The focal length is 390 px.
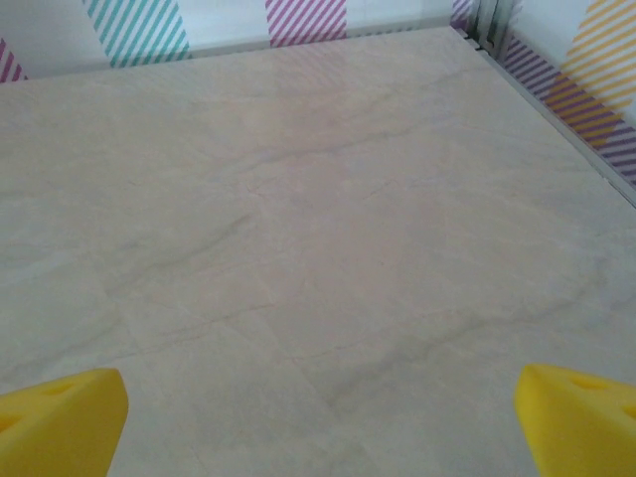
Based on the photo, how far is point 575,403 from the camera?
73 millimetres

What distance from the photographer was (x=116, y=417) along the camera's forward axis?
0.09 meters

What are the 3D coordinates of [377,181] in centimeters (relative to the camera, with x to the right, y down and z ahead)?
(4.4, -4.0, 26.8)

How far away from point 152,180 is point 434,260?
0.661ft

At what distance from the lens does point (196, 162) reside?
291mm

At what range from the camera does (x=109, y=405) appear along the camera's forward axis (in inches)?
3.41

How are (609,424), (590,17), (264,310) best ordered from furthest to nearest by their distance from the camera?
1. (590,17)
2. (264,310)
3. (609,424)

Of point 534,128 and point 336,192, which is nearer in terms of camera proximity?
point 336,192

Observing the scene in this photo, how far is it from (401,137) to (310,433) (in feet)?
0.72

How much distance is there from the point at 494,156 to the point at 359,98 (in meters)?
0.12

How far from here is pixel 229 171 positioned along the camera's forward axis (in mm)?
282

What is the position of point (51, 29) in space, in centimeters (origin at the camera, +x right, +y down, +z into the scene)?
(-26.2, -21.0, 38.6)

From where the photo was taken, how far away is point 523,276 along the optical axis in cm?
21.2

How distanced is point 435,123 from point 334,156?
0.296 ft

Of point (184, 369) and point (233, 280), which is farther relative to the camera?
point (233, 280)

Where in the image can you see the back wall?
(199,25)

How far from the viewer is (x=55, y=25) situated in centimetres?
38.4

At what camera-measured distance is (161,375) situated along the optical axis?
0.609 ft
